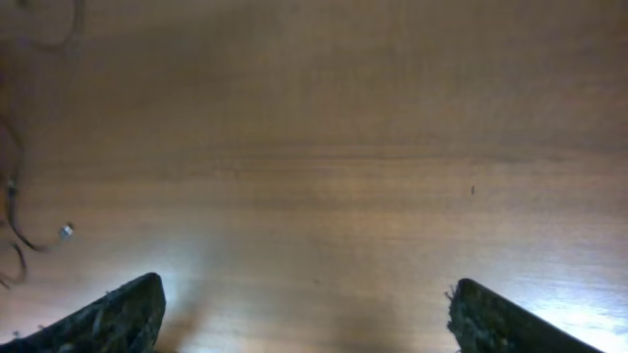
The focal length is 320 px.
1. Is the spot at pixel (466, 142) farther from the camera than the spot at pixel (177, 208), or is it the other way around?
spot at pixel (177, 208)
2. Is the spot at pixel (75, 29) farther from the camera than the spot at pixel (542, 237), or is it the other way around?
spot at pixel (75, 29)
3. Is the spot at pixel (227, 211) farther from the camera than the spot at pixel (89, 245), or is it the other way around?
spot at pixel (89, 245)
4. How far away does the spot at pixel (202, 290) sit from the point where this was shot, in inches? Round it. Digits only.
21
